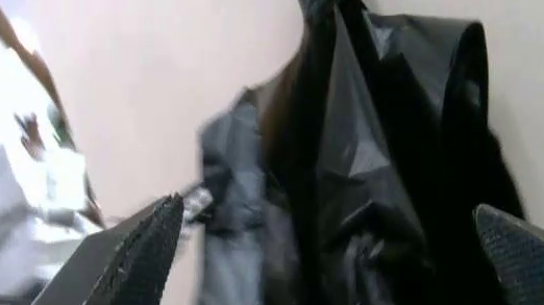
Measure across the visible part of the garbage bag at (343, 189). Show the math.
True span ~ 25.5 cm
Edge pixels: (215, 201), (510, 175)
Apparent span = sqrt((510 - 215)**2 + (201 - 175)**2) = 296 px
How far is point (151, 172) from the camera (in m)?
0.578
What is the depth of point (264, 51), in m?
0.431
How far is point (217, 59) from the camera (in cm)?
46.7
